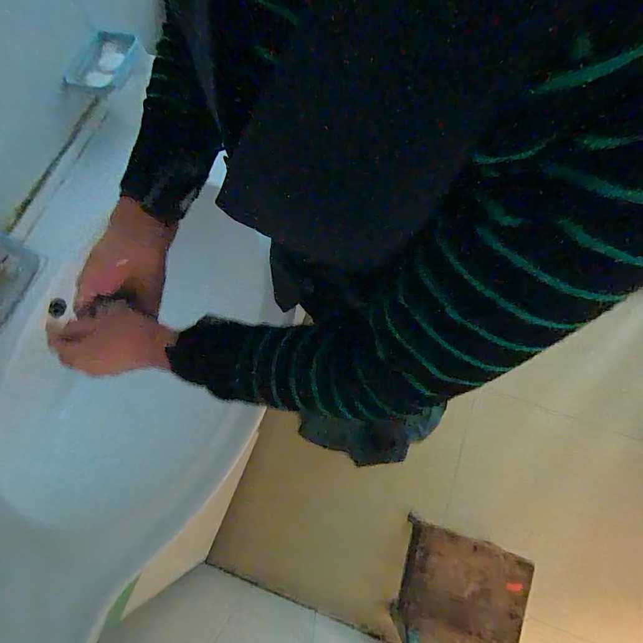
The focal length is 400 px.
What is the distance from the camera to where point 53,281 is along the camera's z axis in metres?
0.66

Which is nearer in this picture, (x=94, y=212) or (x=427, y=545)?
(x=94, y=212)

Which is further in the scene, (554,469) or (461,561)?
(554,469)

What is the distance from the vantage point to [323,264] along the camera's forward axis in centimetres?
40.9

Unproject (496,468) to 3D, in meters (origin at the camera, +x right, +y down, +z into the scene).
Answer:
(0.590, 0.496, 1.352)

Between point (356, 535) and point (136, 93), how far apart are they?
133.7 centimetres

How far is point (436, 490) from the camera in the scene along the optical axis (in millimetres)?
1344

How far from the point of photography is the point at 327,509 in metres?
1.35

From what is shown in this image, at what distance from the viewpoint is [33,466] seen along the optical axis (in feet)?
2.07

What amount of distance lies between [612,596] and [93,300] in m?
1.66

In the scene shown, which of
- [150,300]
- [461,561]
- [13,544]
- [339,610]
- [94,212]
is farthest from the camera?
[339,610]

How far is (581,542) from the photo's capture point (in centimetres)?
129.7

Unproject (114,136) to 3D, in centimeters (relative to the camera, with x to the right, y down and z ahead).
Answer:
(-37.1, -33.1, 71.9)

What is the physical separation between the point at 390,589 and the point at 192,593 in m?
0.58

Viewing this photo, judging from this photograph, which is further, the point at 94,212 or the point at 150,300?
the point at 94,212

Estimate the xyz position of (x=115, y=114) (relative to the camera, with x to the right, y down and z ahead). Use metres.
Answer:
(-0.363, -0.364, 0.707)

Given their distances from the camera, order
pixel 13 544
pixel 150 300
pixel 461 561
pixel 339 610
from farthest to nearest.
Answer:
pixel 339 610 → pixel 461 561 → pixel 13 544 → pixel 150 300

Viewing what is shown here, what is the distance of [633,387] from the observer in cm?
139.3

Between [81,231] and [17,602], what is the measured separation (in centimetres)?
56.8

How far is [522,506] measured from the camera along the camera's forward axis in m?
1.32

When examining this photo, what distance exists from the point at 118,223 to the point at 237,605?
1.04 meters

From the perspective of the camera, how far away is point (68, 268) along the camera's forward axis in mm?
687

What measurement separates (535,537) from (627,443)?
1.501ft
